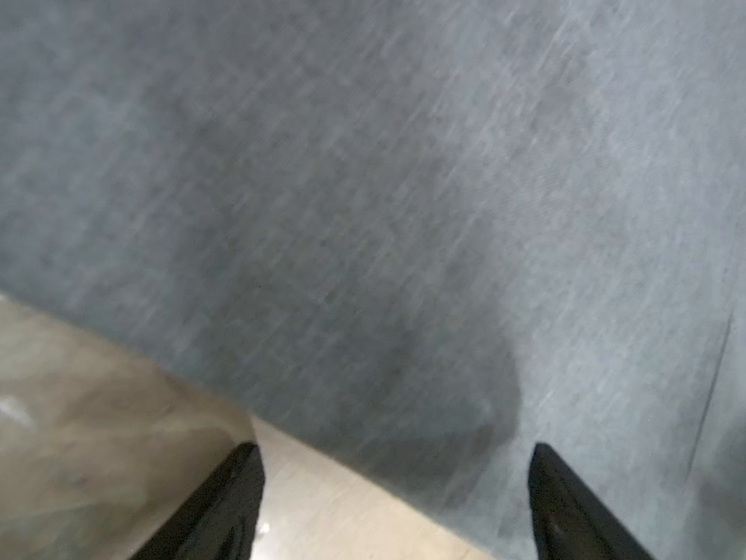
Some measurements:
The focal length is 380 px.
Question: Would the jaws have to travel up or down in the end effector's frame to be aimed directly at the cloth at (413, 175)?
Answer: up

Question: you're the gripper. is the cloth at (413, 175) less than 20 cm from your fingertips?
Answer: yes

